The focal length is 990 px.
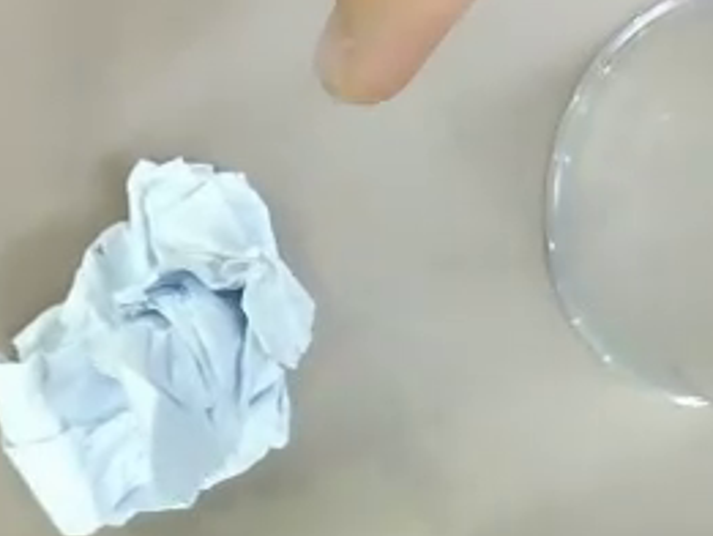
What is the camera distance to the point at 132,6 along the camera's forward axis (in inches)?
6.61

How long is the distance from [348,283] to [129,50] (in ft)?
0.19

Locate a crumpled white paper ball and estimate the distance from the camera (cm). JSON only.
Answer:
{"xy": [151, 381], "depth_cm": 14.6}

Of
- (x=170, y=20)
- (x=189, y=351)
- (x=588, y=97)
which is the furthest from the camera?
(x=588, y=97)

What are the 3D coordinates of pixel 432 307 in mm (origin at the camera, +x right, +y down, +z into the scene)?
(15, 7, 194)

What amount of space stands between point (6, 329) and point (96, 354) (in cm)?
4.4

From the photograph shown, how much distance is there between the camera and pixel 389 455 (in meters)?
0.20

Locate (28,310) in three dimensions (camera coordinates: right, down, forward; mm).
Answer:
(-60, 7, 176)

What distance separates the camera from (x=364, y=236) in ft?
0.61

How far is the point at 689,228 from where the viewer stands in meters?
0.20

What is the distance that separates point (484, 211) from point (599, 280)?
3.0 centimetres

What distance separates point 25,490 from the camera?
0.18 m

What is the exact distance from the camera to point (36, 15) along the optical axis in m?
0.16

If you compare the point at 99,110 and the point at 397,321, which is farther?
the point at 397,321

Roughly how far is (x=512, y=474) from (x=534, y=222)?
54mm

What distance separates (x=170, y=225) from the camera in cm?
16.3

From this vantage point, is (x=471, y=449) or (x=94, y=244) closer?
(x=94, y=244)

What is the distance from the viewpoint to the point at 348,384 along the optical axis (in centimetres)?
19.3
